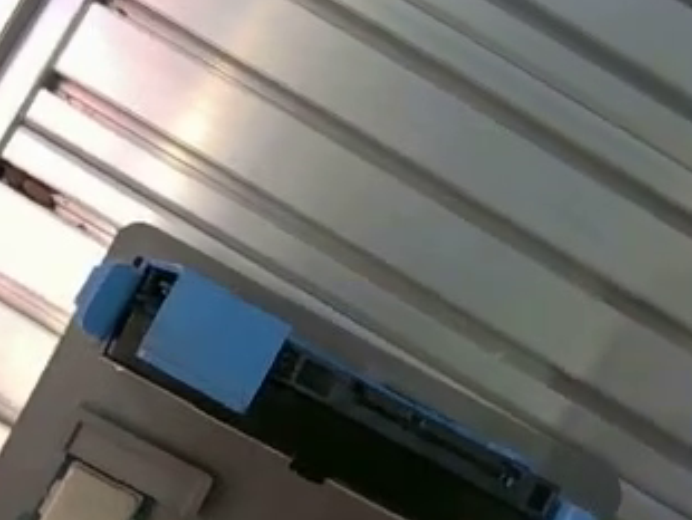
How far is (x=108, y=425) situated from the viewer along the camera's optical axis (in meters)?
0.31

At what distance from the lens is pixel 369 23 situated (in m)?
0.36

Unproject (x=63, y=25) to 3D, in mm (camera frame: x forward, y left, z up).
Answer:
(337, 110, 92)

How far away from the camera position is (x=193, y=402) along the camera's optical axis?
7.29 inches

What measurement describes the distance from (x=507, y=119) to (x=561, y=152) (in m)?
0.03

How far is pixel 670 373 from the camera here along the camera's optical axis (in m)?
0.37

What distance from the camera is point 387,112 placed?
0.35 metres

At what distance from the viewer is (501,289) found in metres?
0.36

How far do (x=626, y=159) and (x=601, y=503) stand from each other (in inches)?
5.28

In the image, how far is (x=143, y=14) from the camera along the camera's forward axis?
348 millimetres

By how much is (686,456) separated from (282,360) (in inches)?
9.33

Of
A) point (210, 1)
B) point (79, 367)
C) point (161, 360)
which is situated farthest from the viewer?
point (210, 1)

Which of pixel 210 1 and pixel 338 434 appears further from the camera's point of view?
pixel 210 1

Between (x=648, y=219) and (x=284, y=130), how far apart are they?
148 mm

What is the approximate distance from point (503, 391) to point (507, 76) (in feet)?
0.41

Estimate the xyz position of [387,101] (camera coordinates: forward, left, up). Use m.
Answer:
(0.355, -0.015, 0.062)

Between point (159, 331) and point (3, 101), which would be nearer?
point (159, 331)

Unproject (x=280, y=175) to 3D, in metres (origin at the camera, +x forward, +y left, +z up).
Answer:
(0.348, 0.026, 0.033)

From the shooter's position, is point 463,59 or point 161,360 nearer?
point 161,360

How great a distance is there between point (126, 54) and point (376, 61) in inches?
3.87

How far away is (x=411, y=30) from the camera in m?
0.36

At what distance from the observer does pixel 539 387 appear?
358 millimetres

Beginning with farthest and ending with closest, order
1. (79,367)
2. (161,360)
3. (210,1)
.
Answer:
(210,1)
(79,367)
(161,360)
